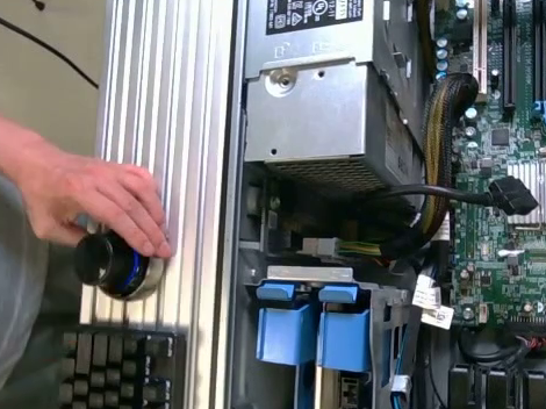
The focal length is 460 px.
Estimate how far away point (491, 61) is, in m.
0.334
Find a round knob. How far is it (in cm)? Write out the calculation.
Pixel: (107, 264)
Edge pixels: (78, 245), (152, 290)
Size in pixels = sqrt((152 - 78)^2 + (290 - 245)^2) = 87 px
Actual size ≈ 7.6 cm
Distance = focal length * actual size / size in pixels = 460 * 7.6 / 87 = 40.2 cm
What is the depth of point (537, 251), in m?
0.317
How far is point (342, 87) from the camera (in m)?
0.215
